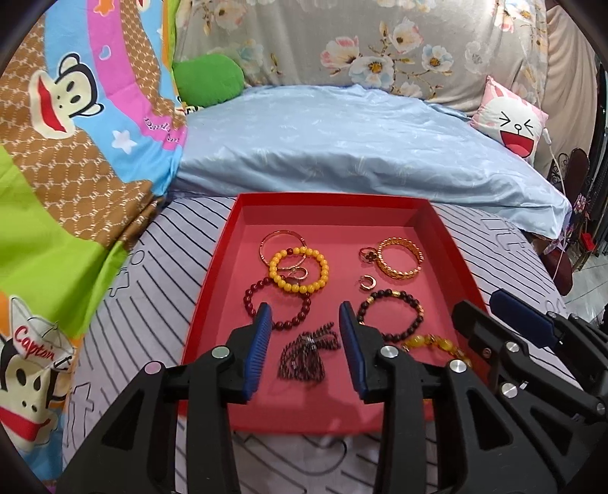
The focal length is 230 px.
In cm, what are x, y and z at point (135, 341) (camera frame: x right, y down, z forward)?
(-17.1, 9.6, 17.6)

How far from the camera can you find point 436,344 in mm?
176

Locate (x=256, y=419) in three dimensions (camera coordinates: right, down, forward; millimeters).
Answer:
(-37, 132, 140)

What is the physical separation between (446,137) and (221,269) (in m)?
0.690

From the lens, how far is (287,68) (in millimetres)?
850

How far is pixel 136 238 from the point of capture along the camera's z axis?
0.304 meters

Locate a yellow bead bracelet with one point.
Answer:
(298,269)

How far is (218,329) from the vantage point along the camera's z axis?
0.641 feet

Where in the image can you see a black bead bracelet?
(391,317)

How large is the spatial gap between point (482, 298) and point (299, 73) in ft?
3.701

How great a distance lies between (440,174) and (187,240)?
0.457m

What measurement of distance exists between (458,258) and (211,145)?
0.460m

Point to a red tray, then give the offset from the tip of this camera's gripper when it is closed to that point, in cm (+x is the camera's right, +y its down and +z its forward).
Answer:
(213, 281), offset (-7.9, -0.5, 6.2)

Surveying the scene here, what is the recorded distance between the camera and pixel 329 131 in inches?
18.63

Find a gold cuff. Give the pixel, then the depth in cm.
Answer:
(399, 258), 25.6 cm

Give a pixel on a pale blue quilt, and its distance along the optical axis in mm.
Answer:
[342, 144], 418 mm

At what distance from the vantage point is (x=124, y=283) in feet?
0.741

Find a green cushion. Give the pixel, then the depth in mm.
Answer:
(209,77), 713 mm

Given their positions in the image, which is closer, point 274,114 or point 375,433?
point 375,433

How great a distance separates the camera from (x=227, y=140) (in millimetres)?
431

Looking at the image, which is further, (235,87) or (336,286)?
(235,87)

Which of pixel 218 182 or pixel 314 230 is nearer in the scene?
pixel 314 230

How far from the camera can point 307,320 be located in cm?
20.5
